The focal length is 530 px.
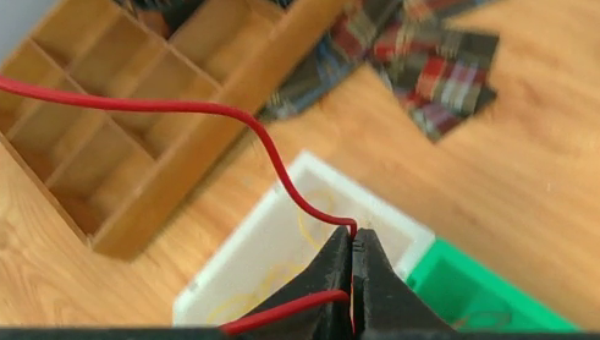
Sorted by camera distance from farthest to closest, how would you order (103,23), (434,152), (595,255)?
(103,23), (434,152), (595,255)

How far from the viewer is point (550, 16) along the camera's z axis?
46.4 cm

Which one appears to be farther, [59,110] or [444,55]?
[59,110]

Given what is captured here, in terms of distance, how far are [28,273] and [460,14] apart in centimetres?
47.7

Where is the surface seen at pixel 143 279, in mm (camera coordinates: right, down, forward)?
(-134, 96, 484)

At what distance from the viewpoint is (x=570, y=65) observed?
435 mm

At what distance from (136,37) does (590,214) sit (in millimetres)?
471

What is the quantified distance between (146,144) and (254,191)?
0.117m

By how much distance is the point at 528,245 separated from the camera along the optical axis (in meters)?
0.382

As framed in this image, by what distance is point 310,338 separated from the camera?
7.3cm

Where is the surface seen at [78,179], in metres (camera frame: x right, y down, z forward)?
(-0.201, 0.009, 0.520)

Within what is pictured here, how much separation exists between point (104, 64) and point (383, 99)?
290 mm

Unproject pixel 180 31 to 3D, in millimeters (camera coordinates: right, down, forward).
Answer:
(-108, -129, 509)

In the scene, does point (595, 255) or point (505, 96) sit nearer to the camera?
point (595, 255)

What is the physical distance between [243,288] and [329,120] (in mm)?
175

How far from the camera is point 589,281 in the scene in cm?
35.5

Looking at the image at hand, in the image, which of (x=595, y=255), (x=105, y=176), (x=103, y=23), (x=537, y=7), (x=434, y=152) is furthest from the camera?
(x=103, y=23)

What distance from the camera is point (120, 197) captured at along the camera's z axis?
52.4 cm

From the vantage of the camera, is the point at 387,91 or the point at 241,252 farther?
the point at 387,91

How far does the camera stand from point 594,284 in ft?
1.158

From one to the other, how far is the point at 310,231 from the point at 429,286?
0.436 feet

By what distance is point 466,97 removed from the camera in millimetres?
442

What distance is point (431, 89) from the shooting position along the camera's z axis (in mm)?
457
